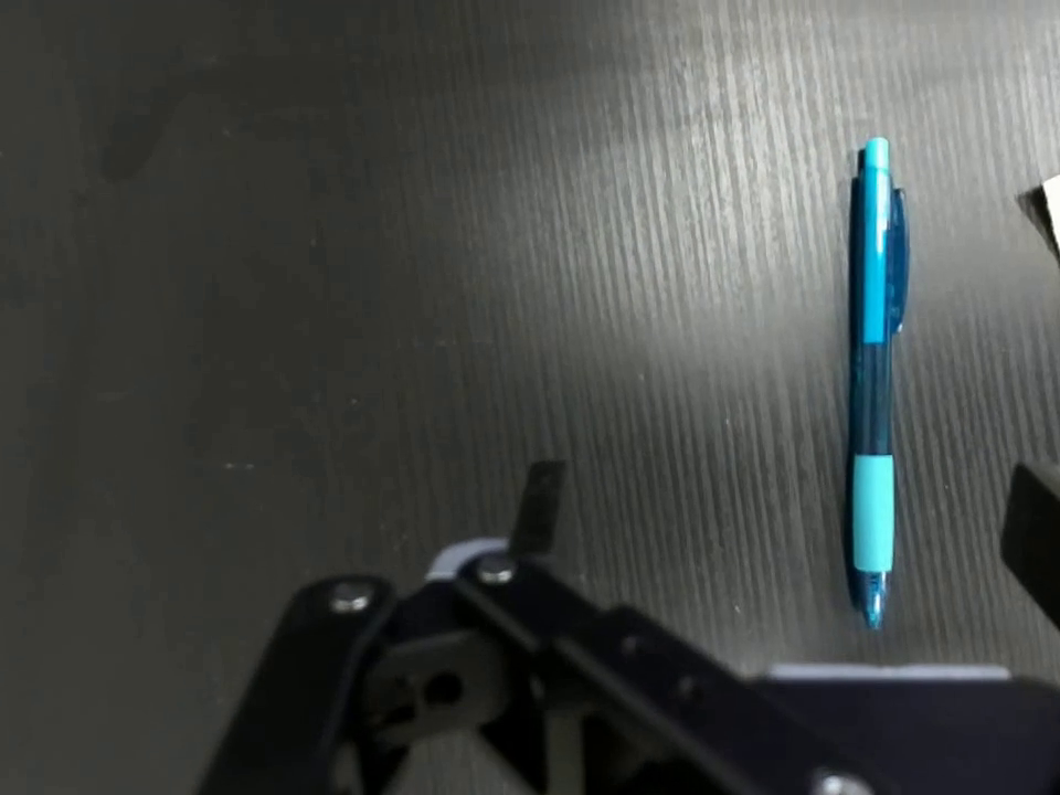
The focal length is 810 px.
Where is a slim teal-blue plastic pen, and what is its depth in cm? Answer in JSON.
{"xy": [873, 385], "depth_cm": 22.8}
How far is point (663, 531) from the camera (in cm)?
22.7
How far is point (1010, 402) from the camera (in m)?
0.23
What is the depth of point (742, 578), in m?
0.23
